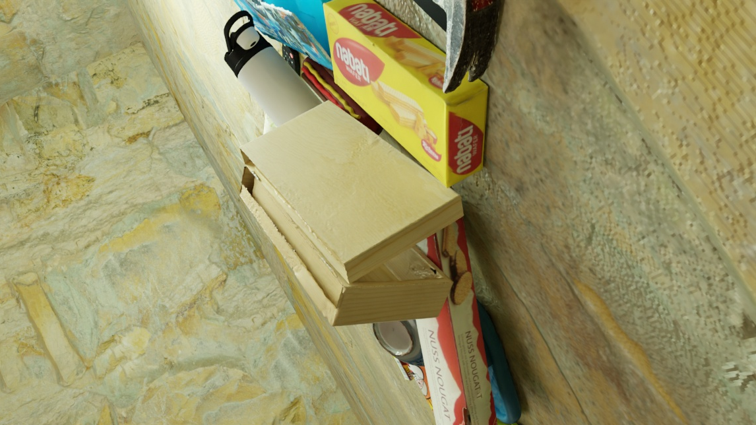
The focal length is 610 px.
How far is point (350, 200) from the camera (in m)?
0.551
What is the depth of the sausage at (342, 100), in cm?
71.7
